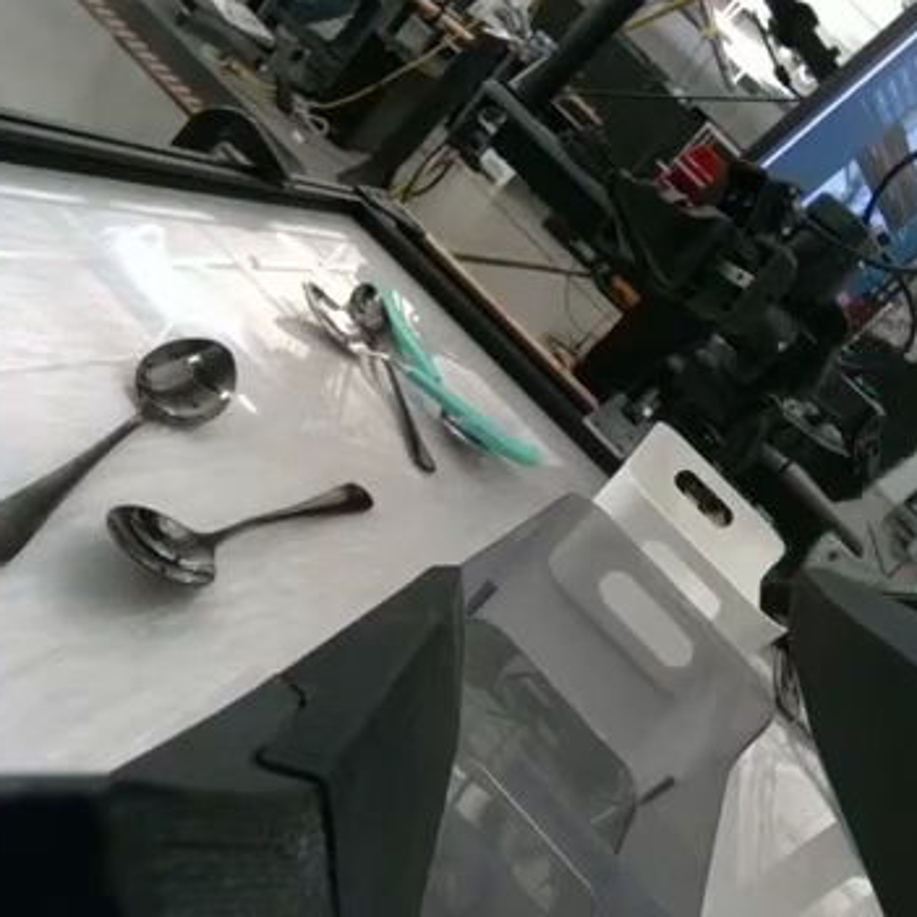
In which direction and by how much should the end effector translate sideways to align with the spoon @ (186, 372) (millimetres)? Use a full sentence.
Compared with the fingertips, the spoon @ (186, 372) sits off to the side by 172 mm left.
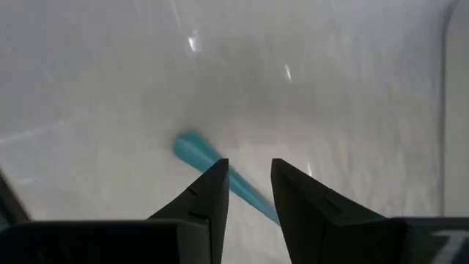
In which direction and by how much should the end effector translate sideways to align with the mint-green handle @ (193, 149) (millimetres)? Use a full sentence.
Compared with the fingertips, the mint-green handle @ (193, 149) sits off to the side by 36 mm left.
